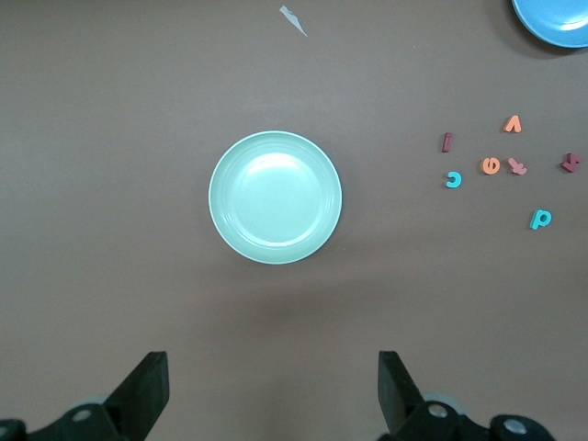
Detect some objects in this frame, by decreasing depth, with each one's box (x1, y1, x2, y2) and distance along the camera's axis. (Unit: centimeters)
blue letter: [530, 209, 551, 230]; 55.4 cm
mint green plate: [209, 131, 342, 265]; 54.8 cm
blue letter: [446, 171, 462, 188]; 54.2 cm
orange letter: [481, 157, 500, 175]; 53.8 cm
orange letter: [504, 115, 522, 133]; 52.8 cm

